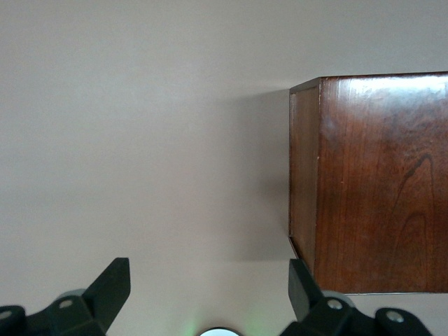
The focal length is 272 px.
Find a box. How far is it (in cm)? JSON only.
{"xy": [371, 182], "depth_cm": 39.8}
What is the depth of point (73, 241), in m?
0.665
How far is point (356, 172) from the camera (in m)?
0.396
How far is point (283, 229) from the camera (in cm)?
64.3
